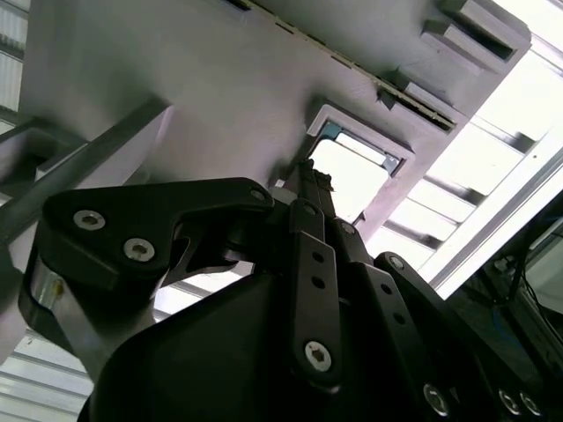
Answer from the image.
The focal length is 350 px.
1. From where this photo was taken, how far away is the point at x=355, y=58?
16.9 centimeters or so.
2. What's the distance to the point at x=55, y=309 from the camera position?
Looks like 7.5 centimeters.
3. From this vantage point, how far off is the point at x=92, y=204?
Somewhere near 7.8 centimeters.
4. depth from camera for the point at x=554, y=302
The point at x=554, y=302 sits about 120.7 centimeters away.
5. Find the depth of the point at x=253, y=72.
17.6 centimeters.
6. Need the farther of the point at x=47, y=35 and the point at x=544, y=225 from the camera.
The point at x=544, y=225, by depth.
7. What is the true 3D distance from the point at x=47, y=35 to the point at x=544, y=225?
Somewhere around 116.5 centimeters.
